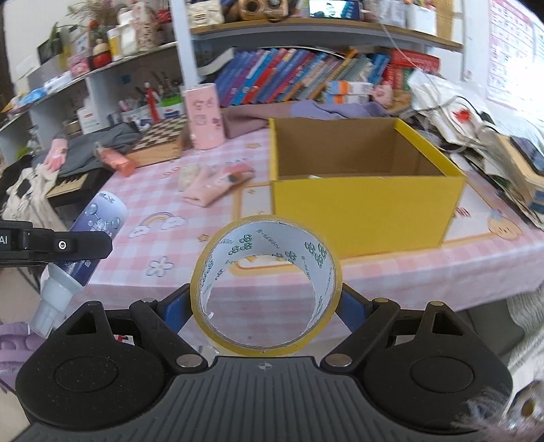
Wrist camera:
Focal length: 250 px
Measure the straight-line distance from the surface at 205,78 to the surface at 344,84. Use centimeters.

Straight line: 44.1 cm.

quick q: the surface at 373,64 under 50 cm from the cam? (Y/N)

N

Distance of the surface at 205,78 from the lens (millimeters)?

Its depth is about 706 mm.

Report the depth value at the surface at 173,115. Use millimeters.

Its depth is about 774 mm.

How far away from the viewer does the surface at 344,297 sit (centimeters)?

Close to 11.2 cm.

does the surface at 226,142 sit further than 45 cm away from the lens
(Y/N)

Y

